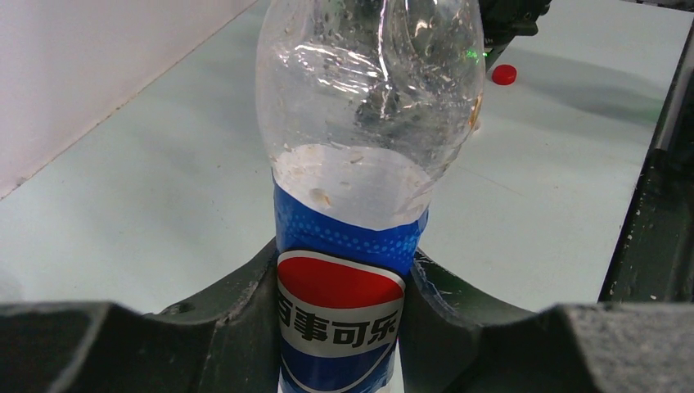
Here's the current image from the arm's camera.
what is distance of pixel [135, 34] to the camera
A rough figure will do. ~0.57 meters.
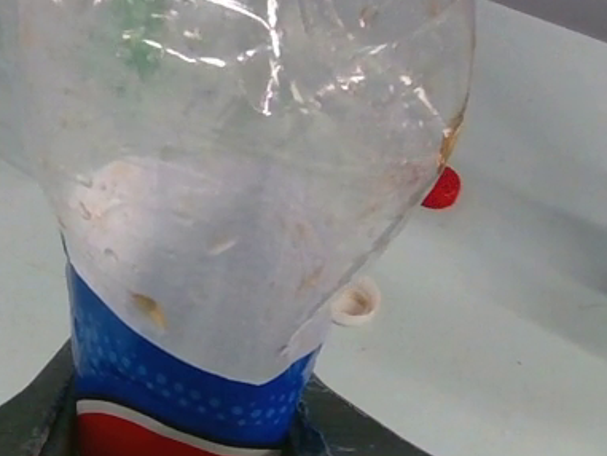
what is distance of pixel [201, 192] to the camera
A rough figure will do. ~0.07 meters.
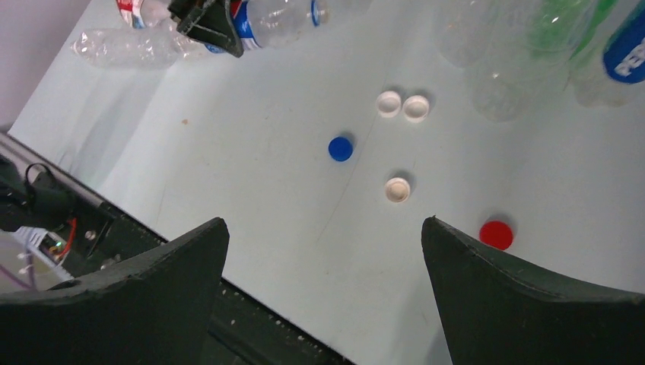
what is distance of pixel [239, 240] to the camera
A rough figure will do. ~0.43 meters.
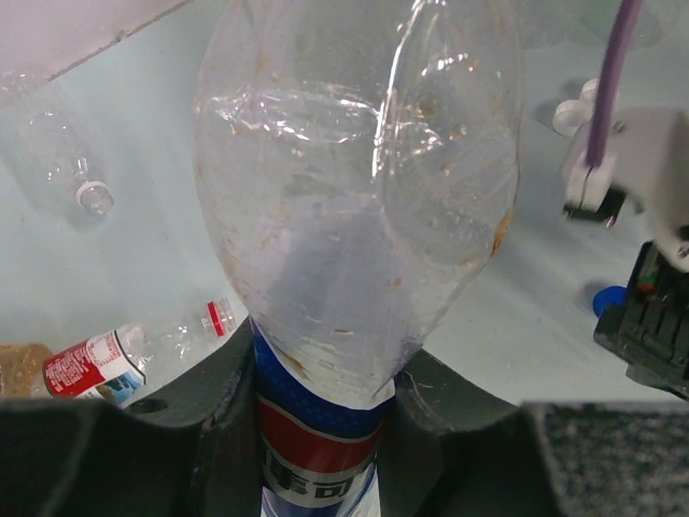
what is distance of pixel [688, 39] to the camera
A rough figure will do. ~0.45 meters.
